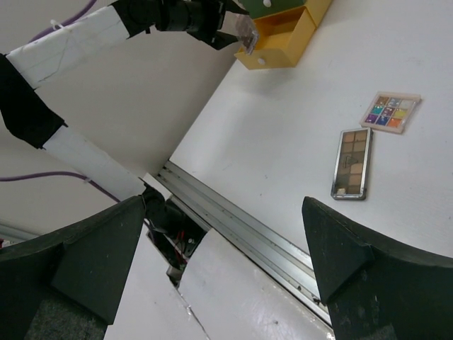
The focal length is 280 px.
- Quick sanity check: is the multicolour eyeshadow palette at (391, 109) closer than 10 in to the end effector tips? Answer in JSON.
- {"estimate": false}
